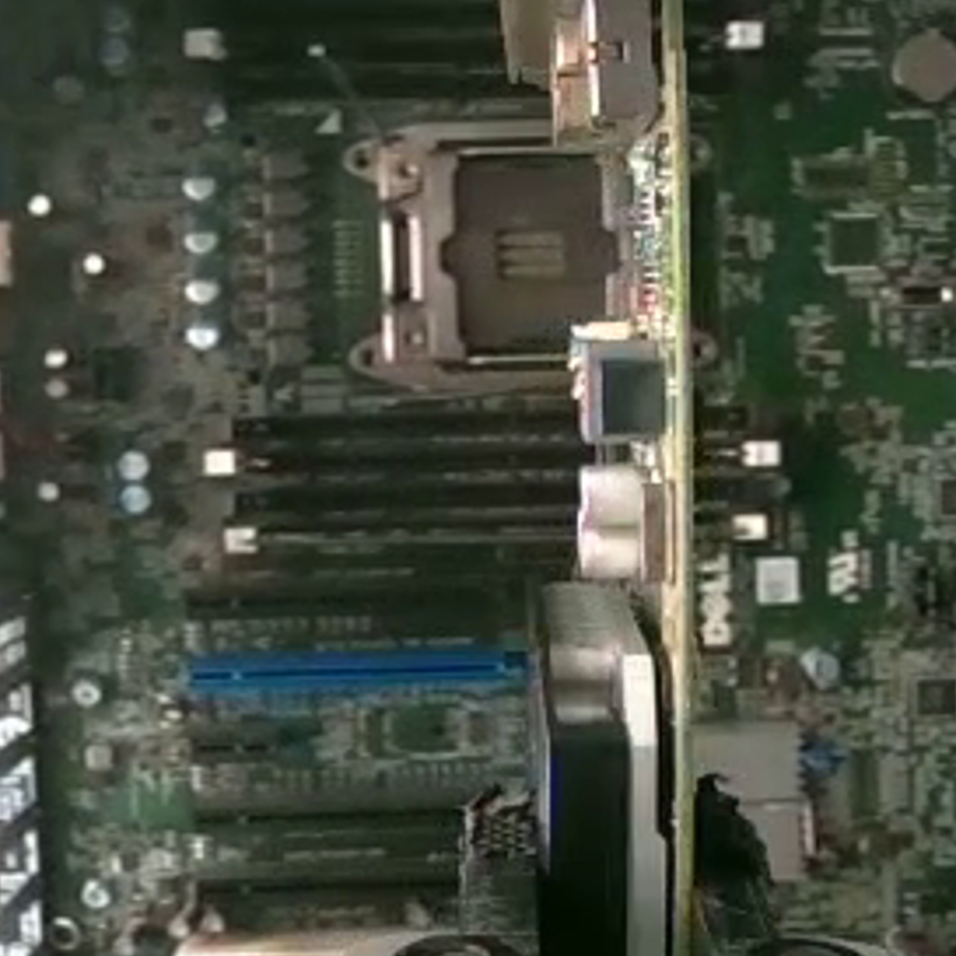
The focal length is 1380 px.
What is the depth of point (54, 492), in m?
0.378
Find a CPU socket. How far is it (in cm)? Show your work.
Position in the image: (499, 253)
Edge pixels: (481, 123), (486, 389)
Size in pixels = sqrt((486 - 481)^2 + (389 - 123)^2) = 266 px
Physical size ≈ 7.5 cm
Distance from the camera = focal length * physical size / size in pixels = 1380 * 7.5 / 266 = 38.9 cm
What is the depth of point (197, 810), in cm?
39.3
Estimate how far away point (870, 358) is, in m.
0.396
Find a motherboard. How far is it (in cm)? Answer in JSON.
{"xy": [264, 425], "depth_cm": 38.5}
